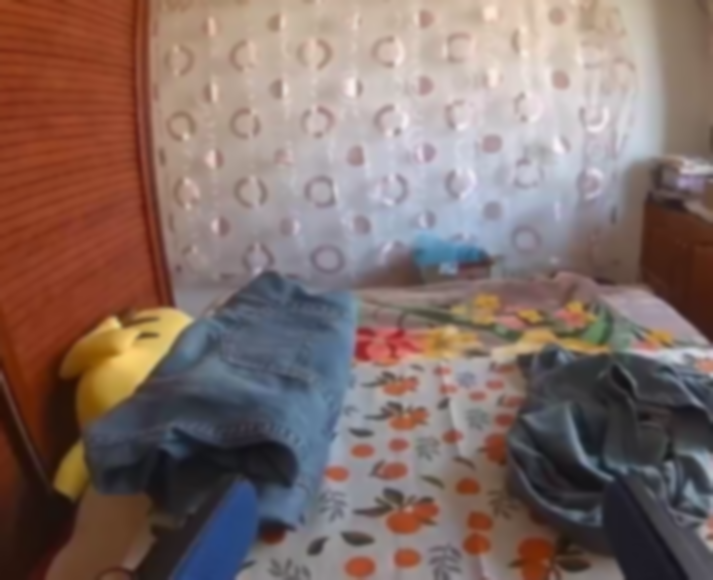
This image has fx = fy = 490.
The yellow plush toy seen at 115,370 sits 78 centimetres from the camera.
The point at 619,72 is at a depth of 198 centimetres.
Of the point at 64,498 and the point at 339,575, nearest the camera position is the point at 339,575.
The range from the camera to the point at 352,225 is 227 centimetres.
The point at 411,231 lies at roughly 226 centimetres from the camera.
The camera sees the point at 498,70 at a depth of 203 centimetres.
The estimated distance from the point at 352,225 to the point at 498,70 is 99 centimetres.
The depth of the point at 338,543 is 33 centimetres.
